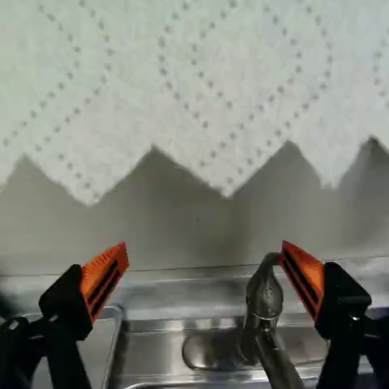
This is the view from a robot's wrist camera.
Does the gap between the lens and the faucet @ (266,295) exceed 22in?
no

The surface at (28,171) vs the surface at (173,305), which is nearer the lens? Reply in plain English.
The closer one is the surface at (28,171).

Distance, the surface at (223,273) to the faucet @ (266,295) (inches)? Reply in plain English.
I'd say 5.7in.

Could you figure out which of the surface at (223,273) and the surface at (71,214) is farther away? Reply in plain English.
The surface at (223,273), it's more distant.

the surface at (57,363) further than 2in from cam
yes

